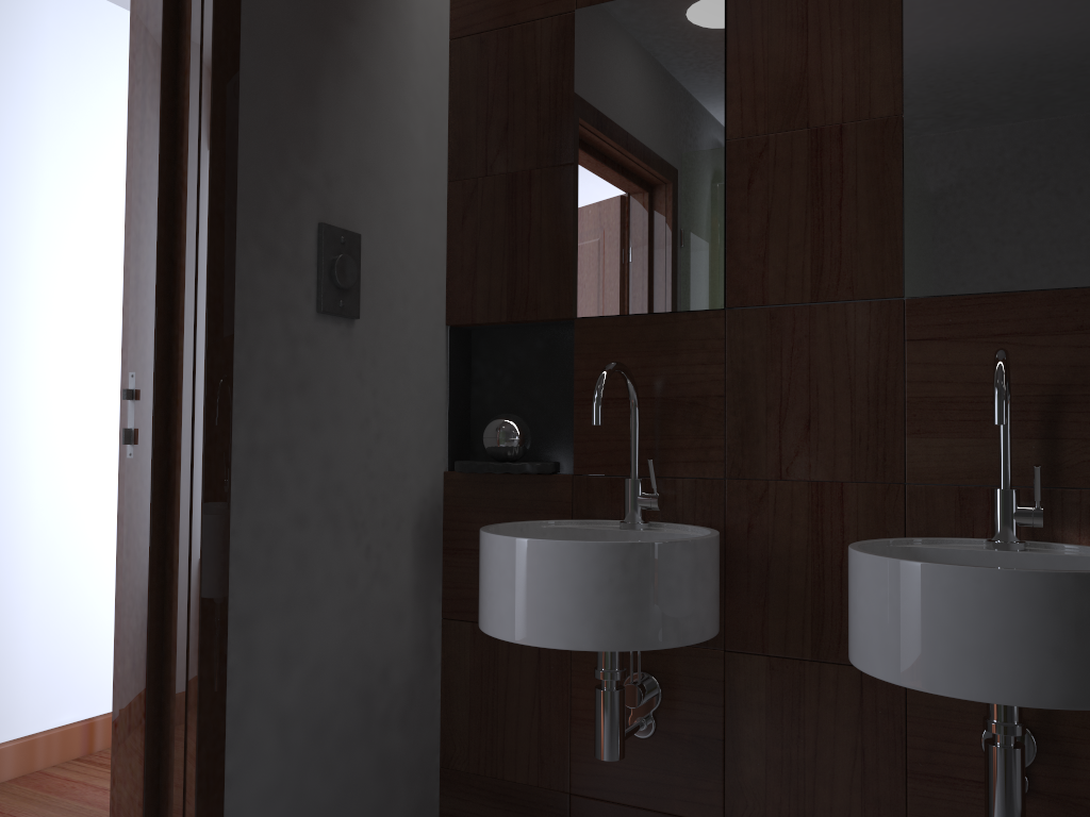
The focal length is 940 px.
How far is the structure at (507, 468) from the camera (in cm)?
198.0
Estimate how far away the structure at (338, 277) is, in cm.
174.6
